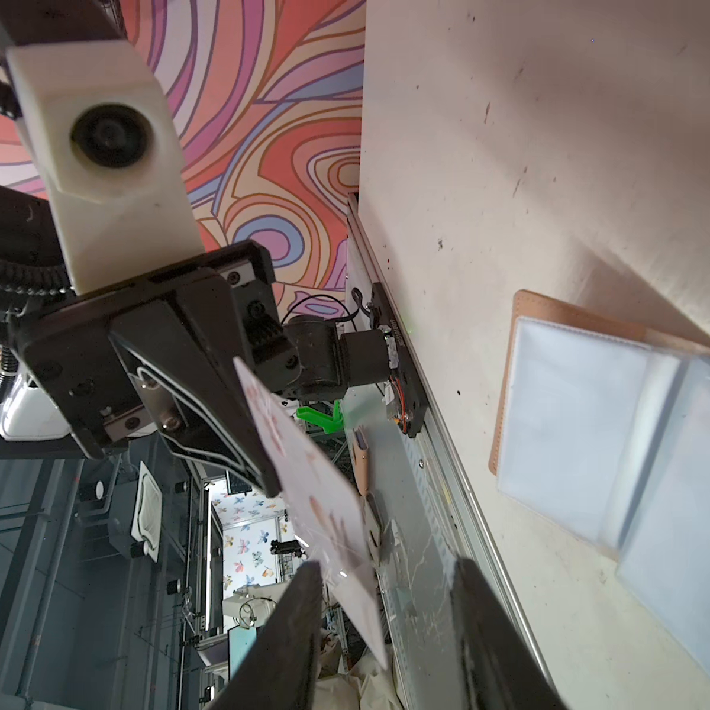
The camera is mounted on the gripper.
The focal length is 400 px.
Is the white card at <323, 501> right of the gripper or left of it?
Left.
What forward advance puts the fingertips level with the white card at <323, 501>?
0.010 meters.
